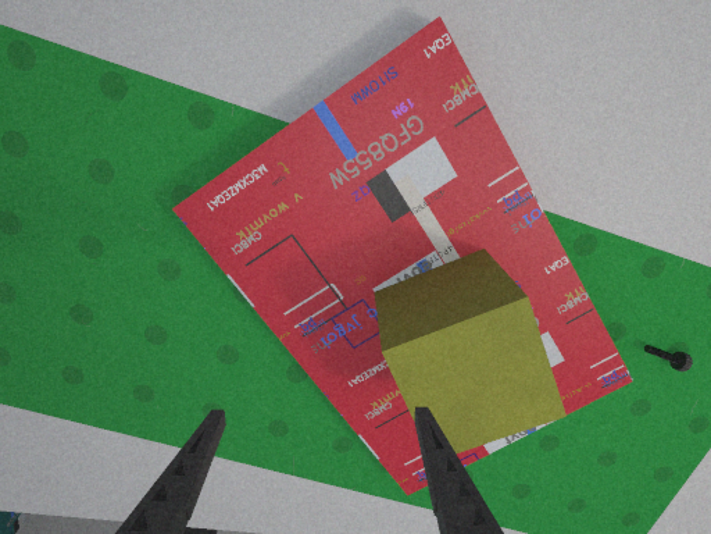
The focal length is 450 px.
> Check whether the bolt at (674, 359) sits less than 200 mm away from the jaw tips.
no
> pointing line of jaws within 30 mm of the cube at (468, 351)
no
> Report the distance the book at (388, 221) lies ahead of the fingertips along the gripper's heading. Give it in mm. Tell me briefly.
The book at (388, 221) is 103 mm ahead.
> How far the fingers are from the spot at (329, 7)? Give it in mm. Tell me briefly.
The spot at (329, 7) is 187 mm away.
> How should the TCP move vertically in its camera image, up or down, to point straight at the book at (388, 221)? Tell me briefly.
Move the hand up.
> How far into the scene is the spot at (465, 195), counting from the camera? Give it in mm. Tell me briefly.
That's 230 mm.
> What distance lies between the spot at (377, 188) and the tips of the gripper? Give it in mm. Tell me briefly.
120 mm in a straight line.
